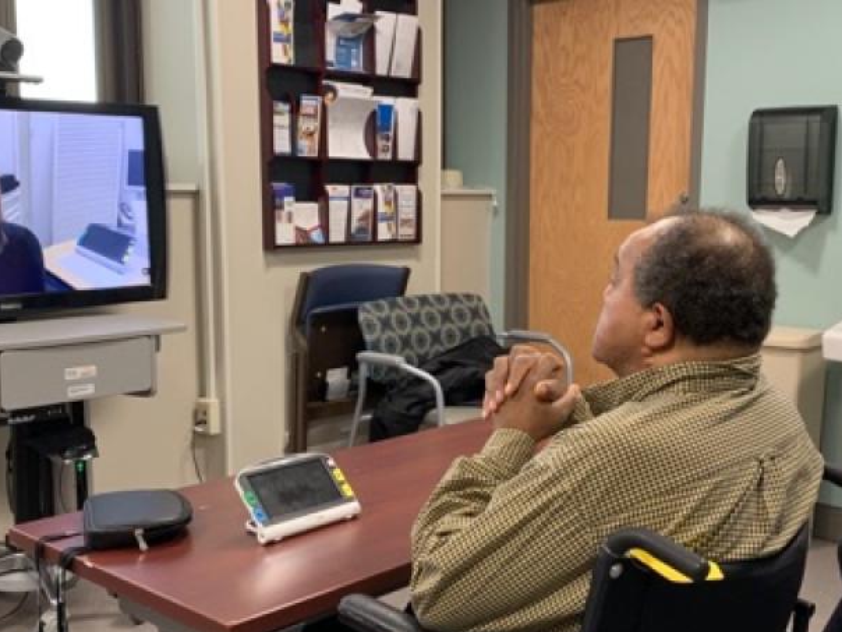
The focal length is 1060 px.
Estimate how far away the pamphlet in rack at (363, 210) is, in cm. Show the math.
Endpoints: (363, 185), (360, 242)
Real size: about 21.6 cm
Apparent size = sqrt((363 - 360)^2 + (242 - 185)^2) = 57 px
Distance from the camera = focal length * real size / apparent size = 1060 * 21.6 / 57 = 401.7 cm
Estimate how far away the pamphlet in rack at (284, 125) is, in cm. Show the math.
Endpoints: (282, 100), (283, 155)
Real size: about 18.9 cm
Apparent size = sqrt((283 - 282)^2 + (155 - 100)^2) = 55 px
Distance from the camera = focal length * real size / apparent size = 1060 * 18.9 / 55 = 364.3 cm
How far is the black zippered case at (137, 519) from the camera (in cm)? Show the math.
Endpoints: (82, 518), (192, 516)
Real size: about 16.0 cm
Apparent size = sqrt((192 - 82)^2 + (518 - 516)^2) = 110 px
Distance from the camera = focal length * real size / apparent size = 1060 * 16.0 / 110 = 154.2 cm
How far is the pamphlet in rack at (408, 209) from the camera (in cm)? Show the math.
Endpoints: (406, 184), (409, 241)
Real size: about 22.5 cm
Apparent size = sqrt((409 - 406)^2 + (241 - 184)^2) = 57 px
Distance from the camera = focal length * real size / apparent size = 1060 * 22.5 / 57 = 418.4 cm
